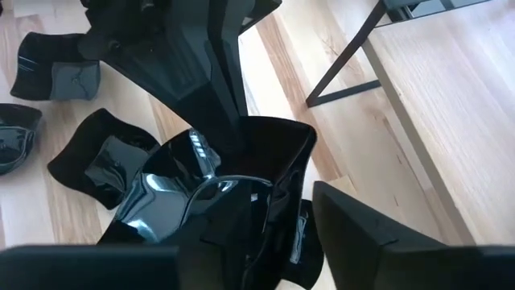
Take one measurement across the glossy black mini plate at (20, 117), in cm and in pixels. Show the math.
Real span ~ 6.7 cm
Edge pixels: (20, 105), (20, 164)
Span in the image = 164 - 105 = 59 px
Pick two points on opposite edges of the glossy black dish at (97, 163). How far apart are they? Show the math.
Real span ~ 8.4 cm
Edge pixels: (78, 190), (126, 123)
Span in the image = sqrt((126 - 78)**2 + (190 - 123)**2) = 82 px
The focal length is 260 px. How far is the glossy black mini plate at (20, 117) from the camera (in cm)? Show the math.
Depth = focal length * real span / span in the image = 260 * 6.7 / 59 = 29.5 cm
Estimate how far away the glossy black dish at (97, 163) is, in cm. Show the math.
Depth = focal length * real span / span in the image = 260 * 8.4 / 82 = 26.6 cm
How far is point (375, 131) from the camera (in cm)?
36.7
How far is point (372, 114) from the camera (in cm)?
37.4
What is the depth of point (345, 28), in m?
0.41
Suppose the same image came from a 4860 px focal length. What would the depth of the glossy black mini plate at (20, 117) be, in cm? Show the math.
Depth = focal length * real span / span in the image = 4860 * 6.7 / 59 = 551.9 cm
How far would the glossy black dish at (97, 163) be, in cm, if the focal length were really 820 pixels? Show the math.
Depth = focal length * real span / span in the image = 820 * 8.4 / 82 = 84.0 cm
